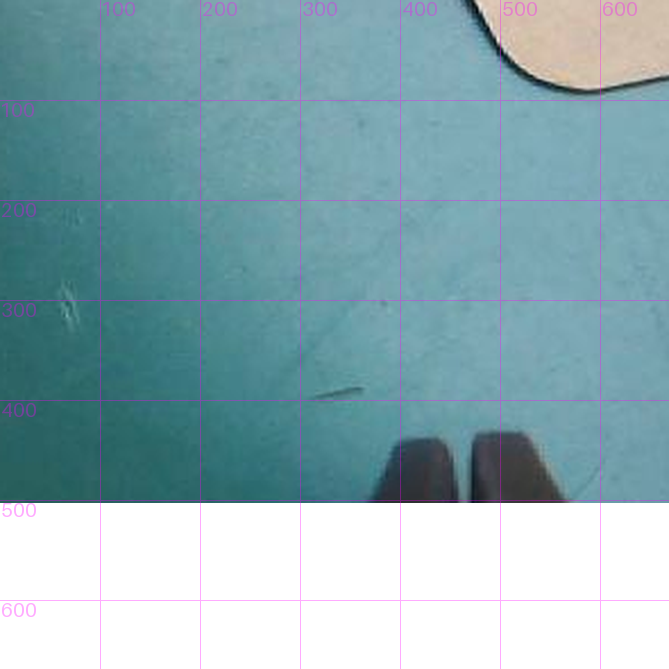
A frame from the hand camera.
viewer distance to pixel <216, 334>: 20.9 cm
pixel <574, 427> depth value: 19.8 cm
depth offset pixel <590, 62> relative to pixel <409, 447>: 10.2 cm
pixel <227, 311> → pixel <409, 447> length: 10.1 cm
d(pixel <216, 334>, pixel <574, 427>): 6.7 cm
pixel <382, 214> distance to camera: 21.2 cm
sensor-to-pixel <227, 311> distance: 21.0 cm
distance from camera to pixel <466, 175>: 21.2 cm
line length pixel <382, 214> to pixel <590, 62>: 5.1 cm
